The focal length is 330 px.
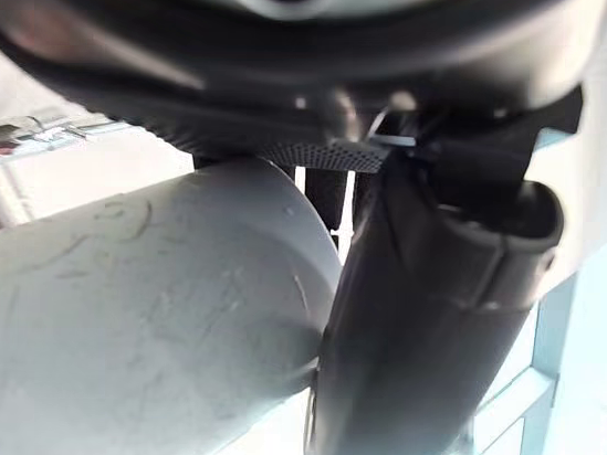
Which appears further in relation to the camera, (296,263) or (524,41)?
(296,263)

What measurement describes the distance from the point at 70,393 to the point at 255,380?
33 mm

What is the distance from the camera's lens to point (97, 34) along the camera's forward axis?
0.049 m

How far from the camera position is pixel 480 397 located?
0.199 feet

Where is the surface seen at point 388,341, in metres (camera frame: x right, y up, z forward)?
(0.015, -0.021, 0.058)

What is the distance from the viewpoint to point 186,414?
2.62 inches

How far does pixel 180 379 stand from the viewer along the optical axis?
0.219ft

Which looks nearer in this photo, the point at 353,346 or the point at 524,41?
the point at 524,41

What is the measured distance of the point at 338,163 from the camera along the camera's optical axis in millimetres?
89

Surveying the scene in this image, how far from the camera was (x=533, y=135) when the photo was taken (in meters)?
0.050

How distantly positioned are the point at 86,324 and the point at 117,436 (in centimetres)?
2.1

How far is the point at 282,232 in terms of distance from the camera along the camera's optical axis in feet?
0.268

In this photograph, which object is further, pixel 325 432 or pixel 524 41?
pixel 325 432

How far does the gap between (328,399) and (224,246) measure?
0.041m

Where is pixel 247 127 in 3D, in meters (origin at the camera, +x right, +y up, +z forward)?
(-0.010, 0.018, 0.064)

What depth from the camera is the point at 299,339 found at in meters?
0.077

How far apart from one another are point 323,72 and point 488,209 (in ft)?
0.103

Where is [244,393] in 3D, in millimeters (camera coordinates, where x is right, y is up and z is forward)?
(-12, -35, 70)

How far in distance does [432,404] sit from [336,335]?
2.3 cm

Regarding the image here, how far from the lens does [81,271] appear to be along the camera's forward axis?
0.228 ft
